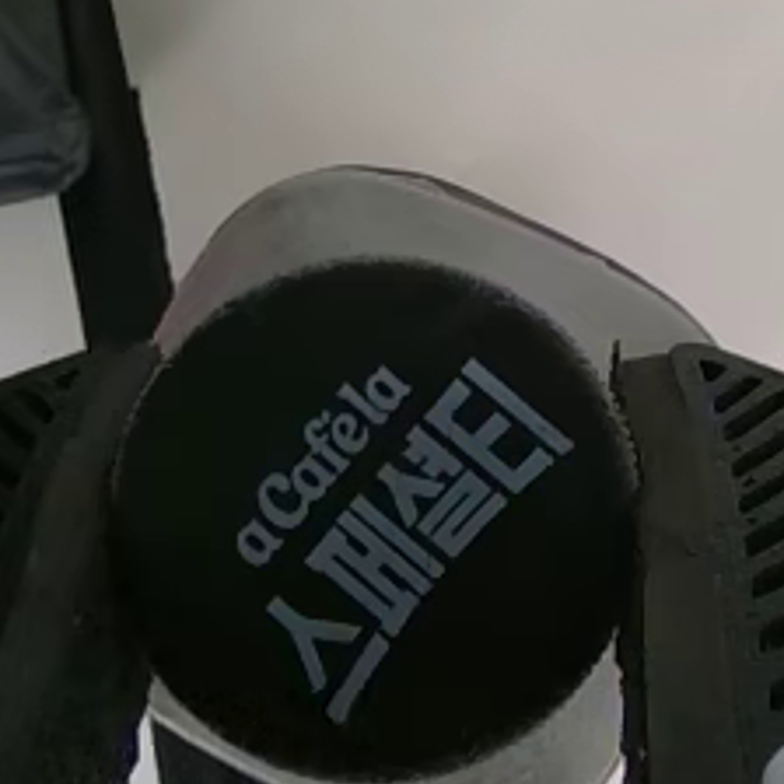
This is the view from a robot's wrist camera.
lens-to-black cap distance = 9.5 centimetres
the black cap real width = 3.6 centimetres
